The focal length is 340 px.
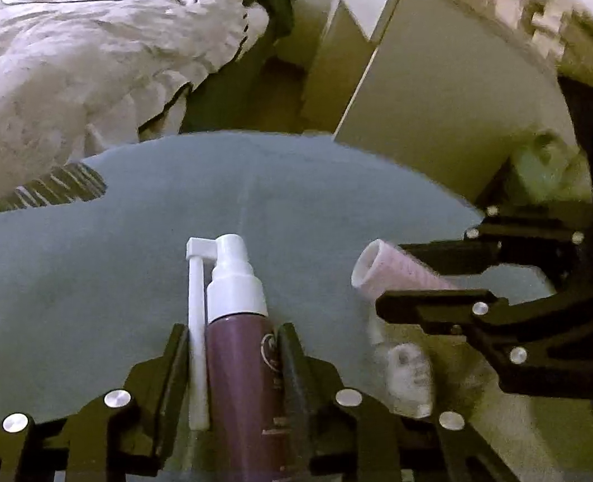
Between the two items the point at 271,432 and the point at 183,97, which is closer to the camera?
the point at 271,432

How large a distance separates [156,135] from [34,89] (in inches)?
7.52

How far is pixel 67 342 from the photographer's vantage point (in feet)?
0.337

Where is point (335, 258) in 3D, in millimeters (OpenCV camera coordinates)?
(21, 9, 188)

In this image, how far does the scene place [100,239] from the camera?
0.438 feet

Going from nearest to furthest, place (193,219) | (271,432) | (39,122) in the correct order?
1. (271,432)
2. (193,219)
3. (39,122)

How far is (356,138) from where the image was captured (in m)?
0.692

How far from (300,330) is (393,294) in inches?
1.77

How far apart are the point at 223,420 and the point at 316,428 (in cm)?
3.8

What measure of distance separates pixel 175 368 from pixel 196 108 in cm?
54.9

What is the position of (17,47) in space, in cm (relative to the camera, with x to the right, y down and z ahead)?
(-35.0, -26.5, 28.5)

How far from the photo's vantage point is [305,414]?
0.252 ft

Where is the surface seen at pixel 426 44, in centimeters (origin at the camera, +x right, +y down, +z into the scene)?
(25.1, -35.0, 52.1)

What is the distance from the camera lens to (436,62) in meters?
0.542

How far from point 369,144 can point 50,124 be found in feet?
1.945

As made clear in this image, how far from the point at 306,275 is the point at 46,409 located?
132mm

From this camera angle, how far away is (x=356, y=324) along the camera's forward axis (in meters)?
0.167

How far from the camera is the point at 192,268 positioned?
0.133 metres

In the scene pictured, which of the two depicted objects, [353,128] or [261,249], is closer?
[261,249]

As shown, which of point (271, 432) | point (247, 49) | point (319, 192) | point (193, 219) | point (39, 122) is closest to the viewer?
point (271, 432)

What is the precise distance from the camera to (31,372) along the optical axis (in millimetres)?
89

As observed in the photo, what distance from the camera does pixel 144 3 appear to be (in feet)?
1.968

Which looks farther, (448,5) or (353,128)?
(353,128)
